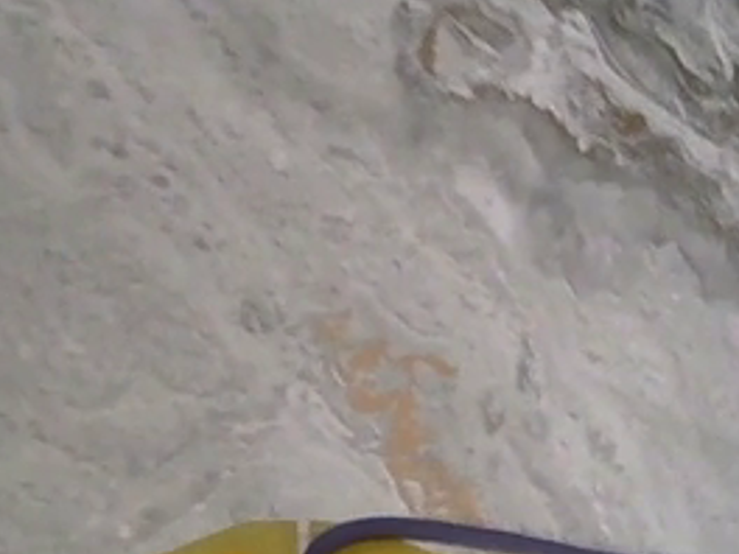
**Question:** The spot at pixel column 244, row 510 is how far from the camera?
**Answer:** 180 mm

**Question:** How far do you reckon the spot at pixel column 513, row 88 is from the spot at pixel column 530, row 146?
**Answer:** 11 mm

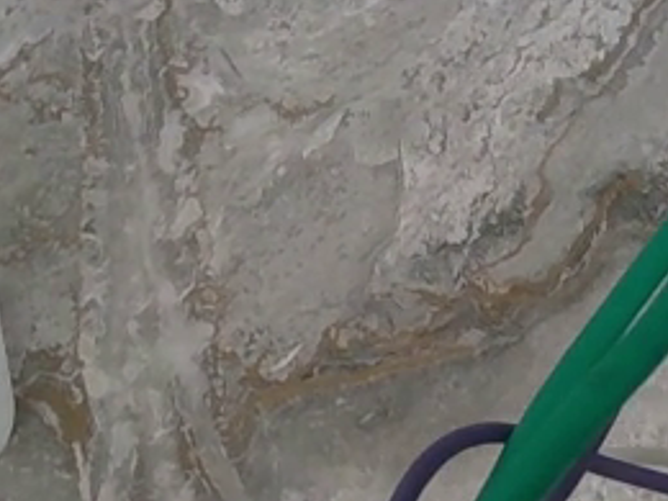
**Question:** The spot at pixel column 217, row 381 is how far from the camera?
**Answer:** 253 mm

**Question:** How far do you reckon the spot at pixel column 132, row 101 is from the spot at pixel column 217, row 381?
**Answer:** 85 mm

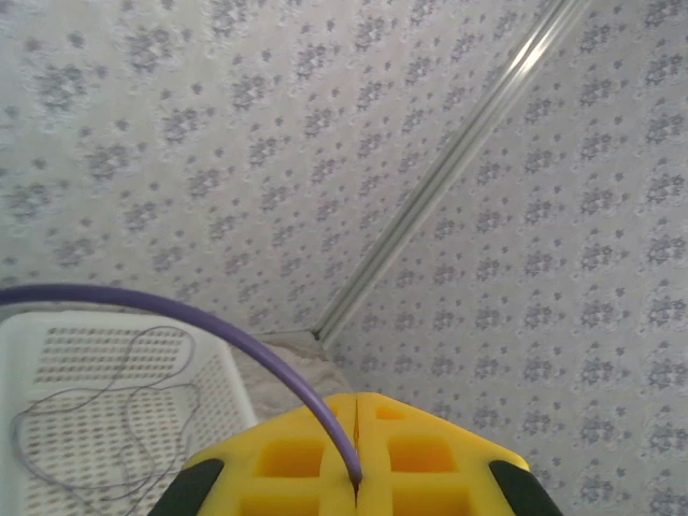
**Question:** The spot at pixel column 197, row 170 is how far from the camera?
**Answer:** 525 mm

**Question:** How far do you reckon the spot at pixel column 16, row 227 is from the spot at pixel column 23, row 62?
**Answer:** 178 mm

